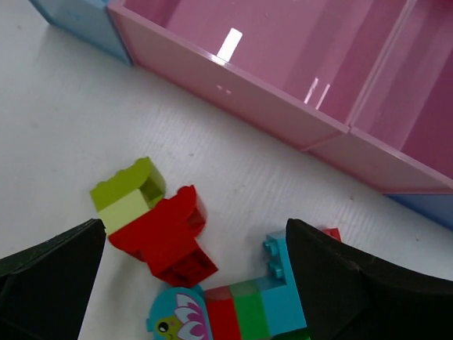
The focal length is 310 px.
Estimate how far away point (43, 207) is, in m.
0.23
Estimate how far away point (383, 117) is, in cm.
24.4
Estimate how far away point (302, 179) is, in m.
0.24
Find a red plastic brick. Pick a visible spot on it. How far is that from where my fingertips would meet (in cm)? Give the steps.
Where the fingertips would meet: pixel (192, 225), depth ≈ 14.9 cm
Red plastic brick: pixel (221, 309), depth ≈ 20.9 cm
Forward = object depth - fingertip depth = 20.9 - 14.9 = 6.0 cm
Right of the fingertips ≈ 1.7 cm
Down from the fingertips ≈ 6.3 cm
Total distance = √(forward² + right² + down²) = √(6.0² + 1.7² + 6.3²) = 8.9 cm
